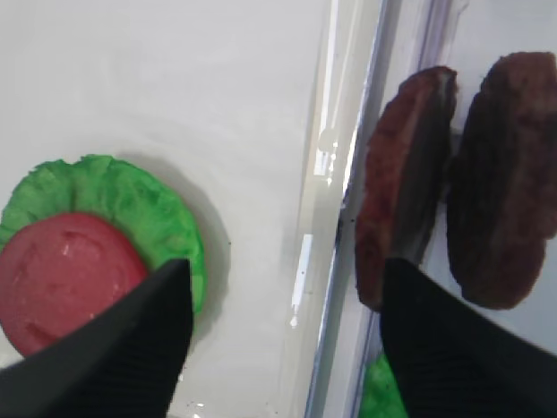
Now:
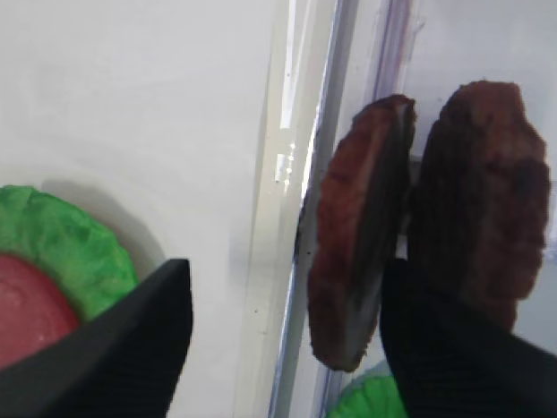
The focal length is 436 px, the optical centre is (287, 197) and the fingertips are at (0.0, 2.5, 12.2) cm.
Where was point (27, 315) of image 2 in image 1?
[104, 266]
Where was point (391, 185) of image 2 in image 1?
[431, 149]
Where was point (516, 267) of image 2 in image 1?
[544, 207]
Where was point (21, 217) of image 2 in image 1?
[101, 181]
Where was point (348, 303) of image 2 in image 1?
[392, 243]
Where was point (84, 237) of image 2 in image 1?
[154, 200]
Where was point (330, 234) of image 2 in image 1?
[377, 180]
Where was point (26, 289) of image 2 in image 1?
[104, 244]
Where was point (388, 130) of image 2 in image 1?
[431, 93]
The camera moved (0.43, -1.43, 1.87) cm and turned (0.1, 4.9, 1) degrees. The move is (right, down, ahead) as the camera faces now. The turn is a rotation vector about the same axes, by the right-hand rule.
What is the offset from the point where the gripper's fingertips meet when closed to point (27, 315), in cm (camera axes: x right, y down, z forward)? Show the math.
Match in image 1: (104, 266)
Lens distortion: small
Corrected for the turn = (104, 266) rotated by (-0.1, -4.9, -1) degrees = (60, 273)
Parallax in y = 273 - 315 = -42 px
Pixels from centre = 273 - 197 = 76 px
Depth = (focal length × move down - pixels from centre × move ahead) / parallax = (436 × (-1.43) - 76 × 1.87) / (-42) = (-623.48 - 142.12) / (-42) = -765.6 / (-42) = 18.2 cm
Right of the camera ≈ -10.7 cm
Down from the camera ≈ 4.9 cm
Offset = (right, down, depth) - fingertips = (-10.7, 4.9, 18.2) - (0.0, 2.5, 12.2) = (-10.7, 2.4, 6.0) cm
If I closed now, would that point be between the fingertips? no
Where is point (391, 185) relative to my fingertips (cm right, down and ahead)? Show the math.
Match in image 1: (431, 149)
Lens distortion: small
Corrected for the turn = (431, 149) rotated by (-0.1, -4.9, -1) degrees = (390, 149)
Parallax in y = 149 - 185 = -36 px
Pixels from centre = 149 - 197 = -48 px
Depth = (focal length × move down - pixels from centre × move ahead) / parallax = (436 × (-1.43) - (-48) × 1.87) / (-36) = (-623.48 - (-89.76)) / (-36) = -533.72 / (-36) = 14.8 cm
Right of the camera = (x - centre x) × depth / focal length = (391 - 287) × 14.8 / 436 = 3.5 cm
Down from the camera = (y - centre y) × depth / focal length = (185 - 197) × 14.8 / 436 = -0.4 cm
Offset = (right, down, depth) - fingertips = (3.5, -0.4, 14.8) - (0.0, 2.5, 12.2) = (3.5, -2.9, 2.6) cm
If I closed now, would that point be between the fingertips? no
